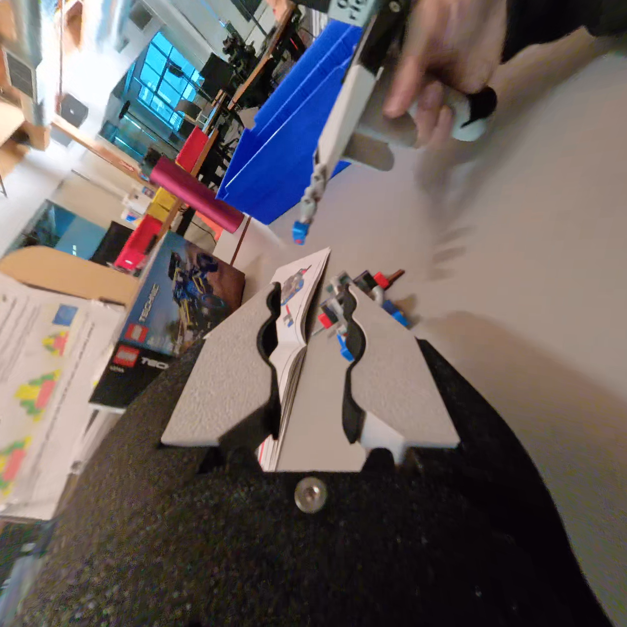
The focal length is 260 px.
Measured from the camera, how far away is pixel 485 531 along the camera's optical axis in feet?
0.149

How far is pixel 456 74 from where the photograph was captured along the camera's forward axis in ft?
0.632

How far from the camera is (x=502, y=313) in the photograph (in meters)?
0.168

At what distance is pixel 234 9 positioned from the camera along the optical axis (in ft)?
15.848

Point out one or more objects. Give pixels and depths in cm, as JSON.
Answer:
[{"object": "blue bin", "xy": [281, 163], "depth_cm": 38.7}, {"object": "part-built Lego model", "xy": [373, 283], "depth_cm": 22.3}, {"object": "grey table", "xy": [508, 271], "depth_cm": 17.5}]

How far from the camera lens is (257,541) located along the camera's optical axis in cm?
4.4

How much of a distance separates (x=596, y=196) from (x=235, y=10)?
7372 millimetres

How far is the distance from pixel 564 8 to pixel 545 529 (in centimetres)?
29.5

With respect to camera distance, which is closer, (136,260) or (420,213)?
(420,213)

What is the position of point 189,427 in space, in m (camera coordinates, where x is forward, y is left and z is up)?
(0.066, 0.031, -0.028)

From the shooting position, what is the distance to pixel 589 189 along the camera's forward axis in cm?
16.2

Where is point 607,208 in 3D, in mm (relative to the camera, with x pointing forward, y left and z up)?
(152, -169, 60)

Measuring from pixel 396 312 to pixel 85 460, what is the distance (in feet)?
1.410

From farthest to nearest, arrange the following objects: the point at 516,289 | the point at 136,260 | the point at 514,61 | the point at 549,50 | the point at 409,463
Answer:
the point at 136,260
the point at 514,61
the point at 549,50
the point at 516,289
the point at 409,463

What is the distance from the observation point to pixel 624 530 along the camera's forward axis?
0.344 ft

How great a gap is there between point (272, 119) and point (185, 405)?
0.604 meters

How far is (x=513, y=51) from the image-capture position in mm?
196

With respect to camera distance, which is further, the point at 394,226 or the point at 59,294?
the point at 59,294
